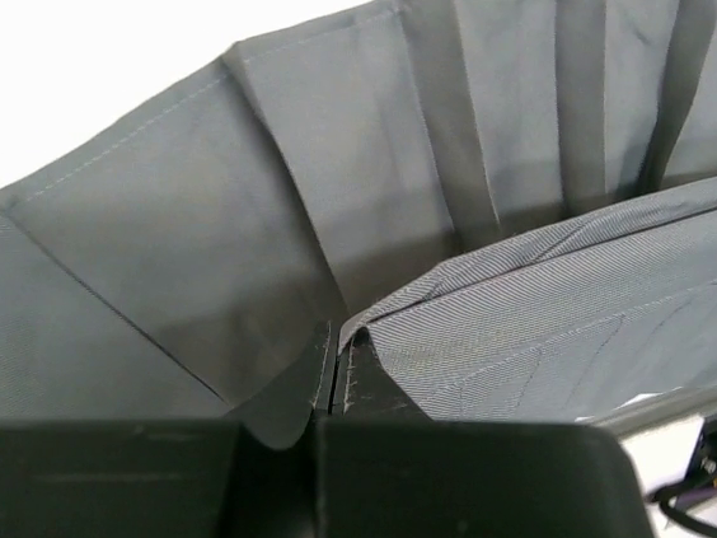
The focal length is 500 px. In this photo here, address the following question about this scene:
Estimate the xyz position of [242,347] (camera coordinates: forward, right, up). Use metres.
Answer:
(0.226, -0.053, -0.036)

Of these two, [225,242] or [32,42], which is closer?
[32,42]

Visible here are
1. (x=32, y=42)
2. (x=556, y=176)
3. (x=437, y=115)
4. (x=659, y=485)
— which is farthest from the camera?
(x=659, y=485)

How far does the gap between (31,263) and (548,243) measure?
0.197 metres

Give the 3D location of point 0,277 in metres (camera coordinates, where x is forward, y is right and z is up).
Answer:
(0.174, -0.126, -0.003)

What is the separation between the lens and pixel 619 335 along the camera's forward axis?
26.4 cm

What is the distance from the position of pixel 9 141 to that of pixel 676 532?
0.626 m

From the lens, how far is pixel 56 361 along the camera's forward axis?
7.62 inches

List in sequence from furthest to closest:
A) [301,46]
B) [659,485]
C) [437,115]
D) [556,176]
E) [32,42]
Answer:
[659,485] → [556,176] → [437,115] → [301,46] → [32,42]

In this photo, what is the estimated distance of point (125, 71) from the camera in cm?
16.5

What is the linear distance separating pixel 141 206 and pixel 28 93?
0.160 ft

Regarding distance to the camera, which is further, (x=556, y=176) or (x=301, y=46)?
(x=556, y=176)

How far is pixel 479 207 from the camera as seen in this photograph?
0.248 m

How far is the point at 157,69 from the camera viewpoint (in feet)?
0.553

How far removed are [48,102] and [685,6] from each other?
0.971 ft

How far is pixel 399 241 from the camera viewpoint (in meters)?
0.238

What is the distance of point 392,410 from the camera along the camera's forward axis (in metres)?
0.083

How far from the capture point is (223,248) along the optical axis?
0.206 metres

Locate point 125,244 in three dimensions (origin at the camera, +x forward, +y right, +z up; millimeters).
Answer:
(188, -88, 9)

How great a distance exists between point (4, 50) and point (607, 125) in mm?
261

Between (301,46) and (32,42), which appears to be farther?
(301,46)

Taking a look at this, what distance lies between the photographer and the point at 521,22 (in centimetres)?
21.9

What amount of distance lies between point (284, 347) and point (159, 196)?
3.52 inches
